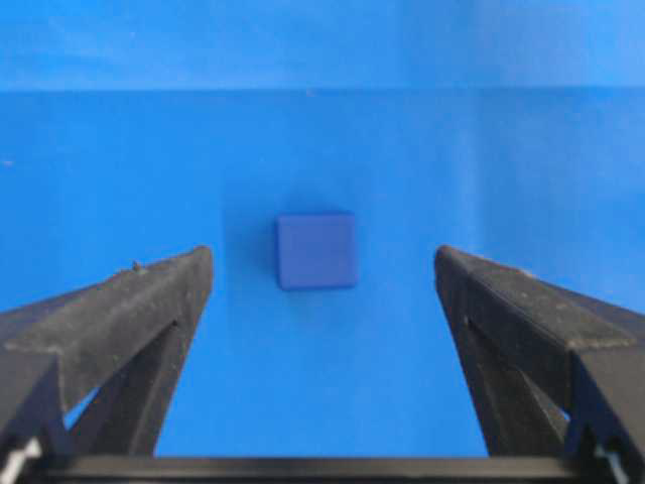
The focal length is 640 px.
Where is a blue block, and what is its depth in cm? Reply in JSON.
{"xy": [314, 251], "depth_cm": 30.9}
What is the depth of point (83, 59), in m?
0.34
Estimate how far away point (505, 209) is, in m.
0.35
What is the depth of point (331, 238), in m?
0.31
